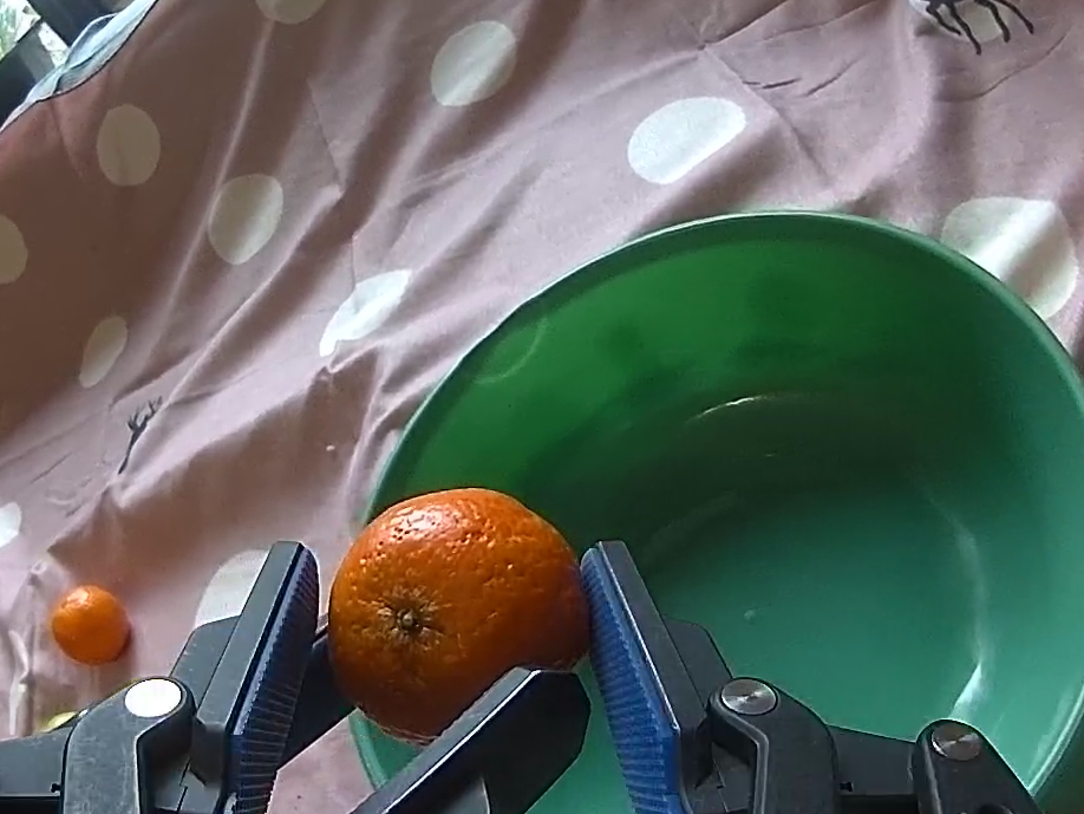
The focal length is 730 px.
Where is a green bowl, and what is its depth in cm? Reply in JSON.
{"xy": [867, 320], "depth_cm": 20.2}
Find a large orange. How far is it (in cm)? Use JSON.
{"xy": [448, 616], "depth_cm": 10.1}
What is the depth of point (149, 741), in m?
0.070
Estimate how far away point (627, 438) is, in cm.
26.3
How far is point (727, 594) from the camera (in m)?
0.221
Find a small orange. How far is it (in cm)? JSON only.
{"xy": [90, 624], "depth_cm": 35.4}
